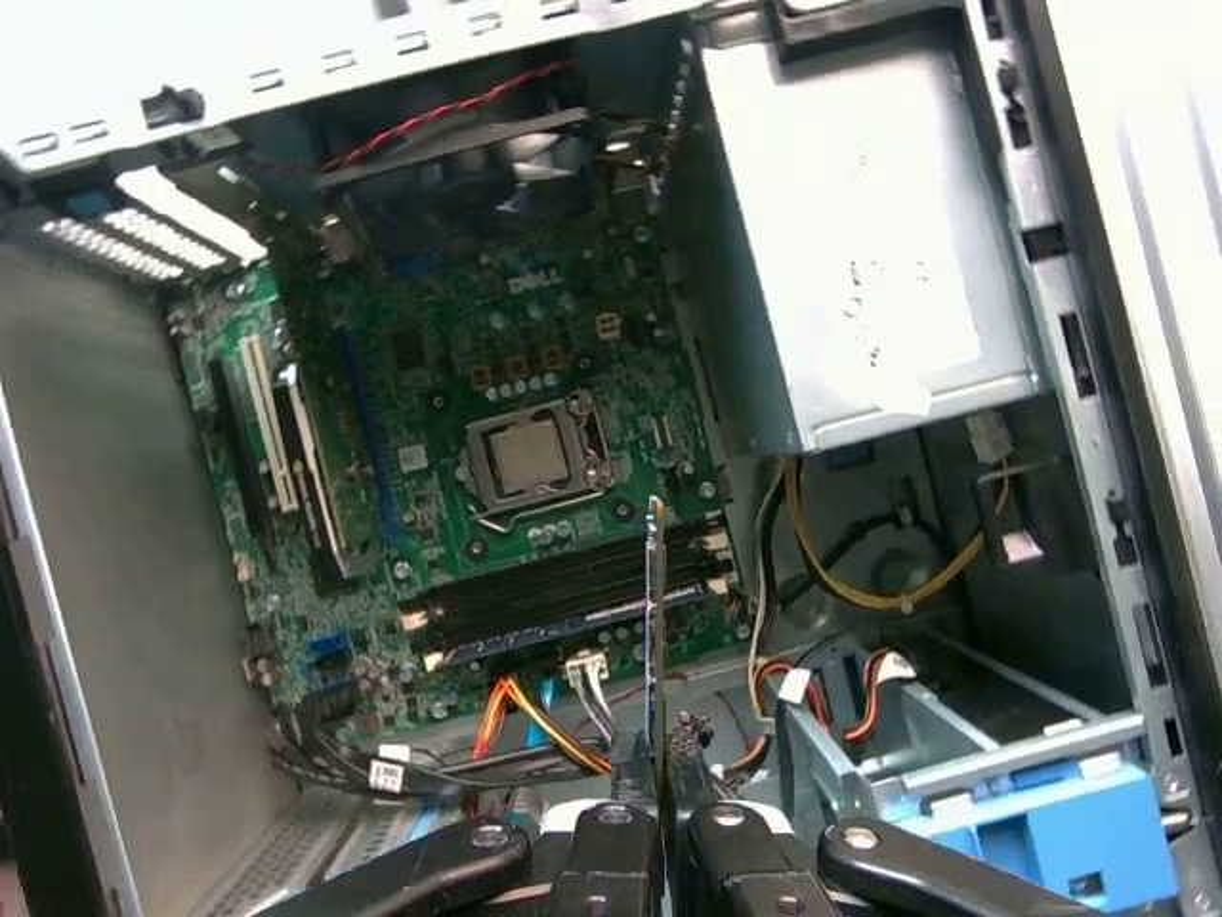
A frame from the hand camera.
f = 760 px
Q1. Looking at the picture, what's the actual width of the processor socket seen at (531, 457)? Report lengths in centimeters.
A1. 6.7

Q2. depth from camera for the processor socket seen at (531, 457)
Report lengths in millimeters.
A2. 371

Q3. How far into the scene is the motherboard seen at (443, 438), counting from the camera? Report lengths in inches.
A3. 14.8

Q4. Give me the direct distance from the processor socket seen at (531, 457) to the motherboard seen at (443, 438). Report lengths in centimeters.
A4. 4.5

